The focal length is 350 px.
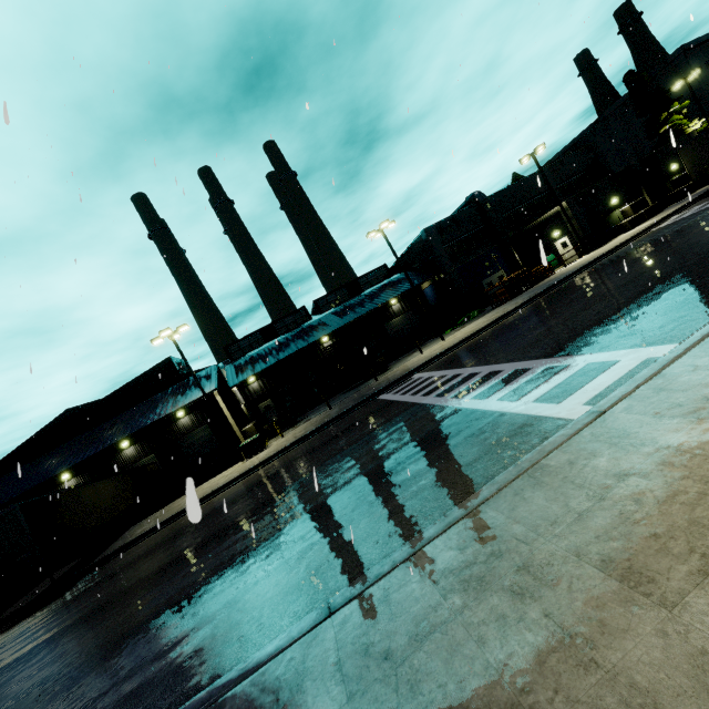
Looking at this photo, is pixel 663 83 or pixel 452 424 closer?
pixel 452 424

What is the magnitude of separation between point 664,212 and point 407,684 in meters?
39.7

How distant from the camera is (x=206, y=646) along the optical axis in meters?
5.89

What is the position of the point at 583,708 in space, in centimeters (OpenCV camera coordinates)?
(151, 233, 234)

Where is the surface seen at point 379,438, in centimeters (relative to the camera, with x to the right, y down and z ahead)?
(86, 288, 1220)

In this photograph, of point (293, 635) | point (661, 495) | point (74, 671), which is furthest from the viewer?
point (74, 671)

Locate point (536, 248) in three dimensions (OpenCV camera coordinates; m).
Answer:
(18.15, -10.54, 35.31)

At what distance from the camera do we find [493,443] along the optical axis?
7.23 m

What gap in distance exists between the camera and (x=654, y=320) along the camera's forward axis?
348 inches

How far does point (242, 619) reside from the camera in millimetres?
6070

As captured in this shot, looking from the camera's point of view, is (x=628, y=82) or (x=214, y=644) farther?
(x=628, y=82)

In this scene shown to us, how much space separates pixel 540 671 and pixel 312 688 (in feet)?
7.54

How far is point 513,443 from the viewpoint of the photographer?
22.3ft

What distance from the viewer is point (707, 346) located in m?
5.79

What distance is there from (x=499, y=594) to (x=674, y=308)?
9226 mm

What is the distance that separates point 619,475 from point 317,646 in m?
4.05

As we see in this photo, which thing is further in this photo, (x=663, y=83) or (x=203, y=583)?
(x=663, y=83)

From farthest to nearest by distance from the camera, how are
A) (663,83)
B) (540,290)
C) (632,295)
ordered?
(663,83) > (540,290) > (632,295)

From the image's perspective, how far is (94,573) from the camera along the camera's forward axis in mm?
16516

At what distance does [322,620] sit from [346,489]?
481cm

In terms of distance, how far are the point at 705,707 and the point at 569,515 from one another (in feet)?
6.44

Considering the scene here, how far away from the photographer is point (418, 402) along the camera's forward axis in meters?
14.0

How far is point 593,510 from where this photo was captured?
386 cm
